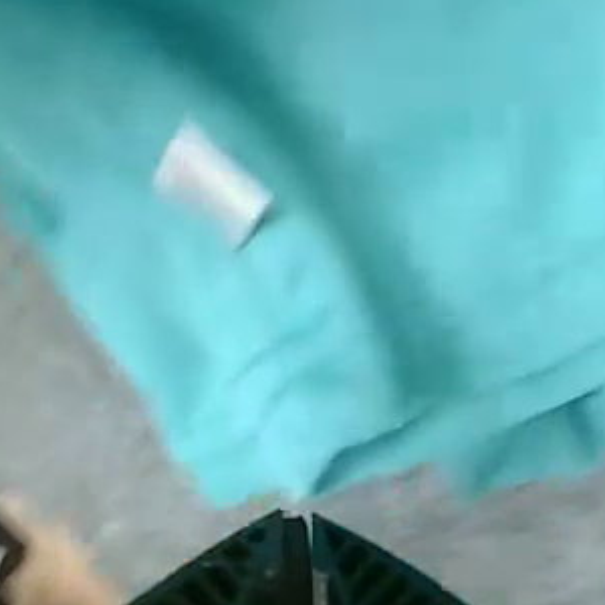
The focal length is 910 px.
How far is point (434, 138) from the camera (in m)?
0.144
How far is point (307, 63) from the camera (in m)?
0.140
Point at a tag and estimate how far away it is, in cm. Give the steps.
Position in the image: (212, 186)
Opposite edges: (163, 147), (261, 225)
Apparent size = √((261 - 163)² + (225 - 147)²) = 125 px
True size ≈ 2.0 cm
Distance from the camera = focal length · true size / apparent size = 910 · 2.0 / 125 = 14.6 cm
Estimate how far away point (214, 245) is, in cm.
16.2
